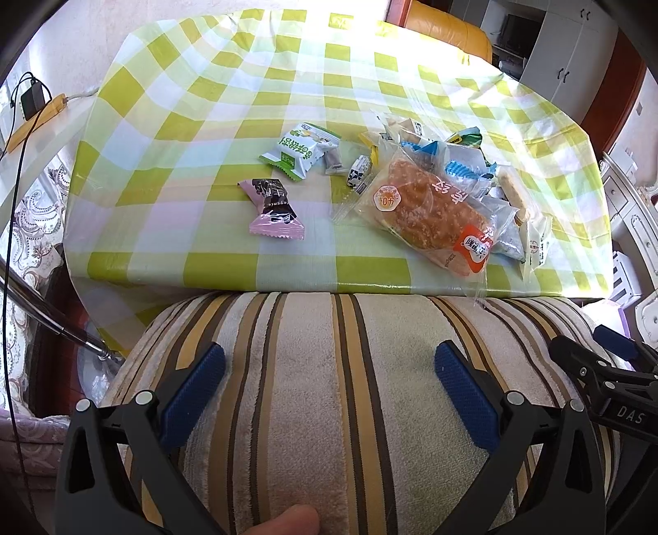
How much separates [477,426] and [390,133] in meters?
0.232

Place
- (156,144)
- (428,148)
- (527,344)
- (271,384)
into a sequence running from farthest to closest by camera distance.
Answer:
1. (156,144)
2. (428,148)
3. (527,344)
4. (271,384)

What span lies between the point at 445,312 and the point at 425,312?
0.046 feet

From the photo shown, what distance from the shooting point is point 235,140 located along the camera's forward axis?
0.257 meters

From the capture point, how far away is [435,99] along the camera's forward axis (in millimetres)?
423

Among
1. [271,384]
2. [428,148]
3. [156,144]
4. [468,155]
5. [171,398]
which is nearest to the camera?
[171,398]

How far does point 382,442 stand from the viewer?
0.253ft

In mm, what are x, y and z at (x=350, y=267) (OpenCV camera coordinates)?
(15, -5, 186)

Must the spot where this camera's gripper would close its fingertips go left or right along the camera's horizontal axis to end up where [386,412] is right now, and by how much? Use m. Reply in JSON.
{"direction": "right", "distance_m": 0.022}

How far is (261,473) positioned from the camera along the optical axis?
0.211 feet

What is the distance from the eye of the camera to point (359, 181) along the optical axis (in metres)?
0.223

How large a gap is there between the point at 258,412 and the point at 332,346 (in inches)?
1.82

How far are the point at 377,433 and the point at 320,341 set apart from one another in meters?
0.052

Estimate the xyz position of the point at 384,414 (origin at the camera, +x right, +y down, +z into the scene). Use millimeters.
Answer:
(21, 55, 87)

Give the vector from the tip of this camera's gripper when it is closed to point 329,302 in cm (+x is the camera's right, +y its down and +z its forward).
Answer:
(0.0, -1.8, 1.7)

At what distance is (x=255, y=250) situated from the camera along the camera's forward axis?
0.600 feet

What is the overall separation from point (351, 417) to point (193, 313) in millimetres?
114

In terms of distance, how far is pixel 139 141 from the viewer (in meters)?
0.213

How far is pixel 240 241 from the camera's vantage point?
0.185 m

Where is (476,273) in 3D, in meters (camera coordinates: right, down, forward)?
(0.100, 0.000, 0.154)

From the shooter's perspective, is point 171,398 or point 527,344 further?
point 527,344

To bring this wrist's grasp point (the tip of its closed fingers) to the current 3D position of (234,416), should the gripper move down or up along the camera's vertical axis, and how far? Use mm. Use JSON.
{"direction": "down", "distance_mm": 22}

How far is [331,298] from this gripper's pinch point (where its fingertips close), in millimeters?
31

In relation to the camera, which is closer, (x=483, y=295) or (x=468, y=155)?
(x=468, y=155)

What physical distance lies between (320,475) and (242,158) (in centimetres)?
27.3

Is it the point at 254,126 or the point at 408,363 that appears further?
the point at 254,126

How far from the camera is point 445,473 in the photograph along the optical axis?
0.062 meters
